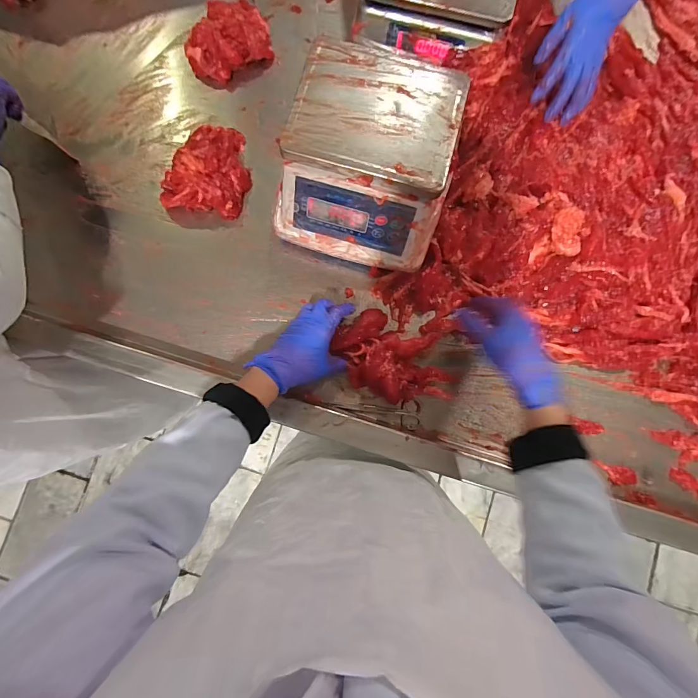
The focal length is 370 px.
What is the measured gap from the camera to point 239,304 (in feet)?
1.897

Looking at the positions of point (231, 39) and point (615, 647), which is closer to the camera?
point (615, 647)

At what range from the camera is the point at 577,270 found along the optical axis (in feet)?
1.830

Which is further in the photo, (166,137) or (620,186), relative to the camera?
(166,137)

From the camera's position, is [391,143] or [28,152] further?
[28,152]

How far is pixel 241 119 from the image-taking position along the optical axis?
0.621 meters

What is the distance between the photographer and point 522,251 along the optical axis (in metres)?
0.561

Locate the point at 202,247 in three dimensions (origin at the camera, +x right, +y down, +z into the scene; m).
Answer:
(-0.235, -0.163, 0.597)

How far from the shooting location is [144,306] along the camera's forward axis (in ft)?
1.914

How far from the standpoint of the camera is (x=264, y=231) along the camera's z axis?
0.596 meters

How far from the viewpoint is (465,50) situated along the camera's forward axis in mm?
572

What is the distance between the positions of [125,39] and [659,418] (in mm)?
1064

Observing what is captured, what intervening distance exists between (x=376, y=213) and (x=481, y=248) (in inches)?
6.88

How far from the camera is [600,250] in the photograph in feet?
1.793

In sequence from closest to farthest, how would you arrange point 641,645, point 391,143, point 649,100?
1. point 641,645
2. point 391,143
3. point 649,100

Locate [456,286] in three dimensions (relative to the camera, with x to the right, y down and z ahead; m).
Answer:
(0.170, -0.098, 0.586)

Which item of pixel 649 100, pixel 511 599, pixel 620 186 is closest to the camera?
pixel 511 599

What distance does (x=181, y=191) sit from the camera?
561 mm

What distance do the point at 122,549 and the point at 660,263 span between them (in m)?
0.731

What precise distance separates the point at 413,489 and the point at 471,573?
0.556 feet

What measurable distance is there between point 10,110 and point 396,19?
0.553m

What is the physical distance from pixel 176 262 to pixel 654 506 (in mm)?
812

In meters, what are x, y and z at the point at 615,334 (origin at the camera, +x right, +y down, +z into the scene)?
(0.394, -0.022, 0.549)
